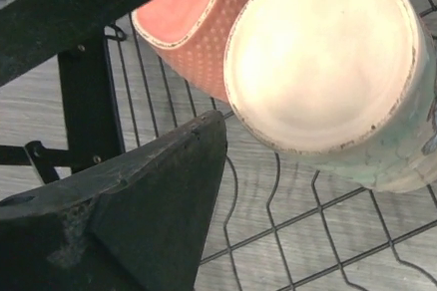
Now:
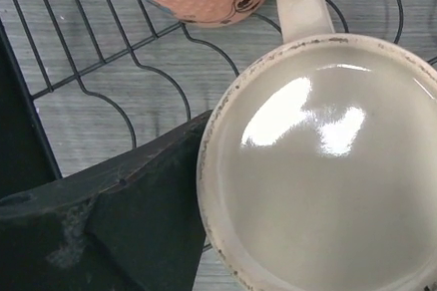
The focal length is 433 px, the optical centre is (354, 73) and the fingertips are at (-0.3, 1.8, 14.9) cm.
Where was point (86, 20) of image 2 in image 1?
[174, 116]
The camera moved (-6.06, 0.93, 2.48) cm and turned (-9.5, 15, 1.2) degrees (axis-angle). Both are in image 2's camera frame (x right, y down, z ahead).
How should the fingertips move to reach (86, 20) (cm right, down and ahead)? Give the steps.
Match in image 1: (174, 116)
Lens distortion: small
Corrected for the turn = (174, 116) rotated by (9.5, -15, -1.2) degrees = (22, 50)
Disparity in x = 22 - 86 = -64 px
Pixels from centre = 22 - 354 = -332 px
Depth = (focal length * move right - pixels from centre * move ahead) / disparity = (433 * (-6.06) - (-332) * 2.48) / (-64) = (-2623.98 - (-823.36)) / (-64) = -1800.62 / (-64) = 28.1 cm
Right of the camera ~ -17.6 cm
Down from the camera ~ -3.5 cm
Offset = (right, down, depth) - fingertips = (-17.6, -3.5, 28.1) - (-0.3, 1.8, 14.9) = (-17.3, -5.3, 13.2) cm
Would closing now pinch that exact spot? no
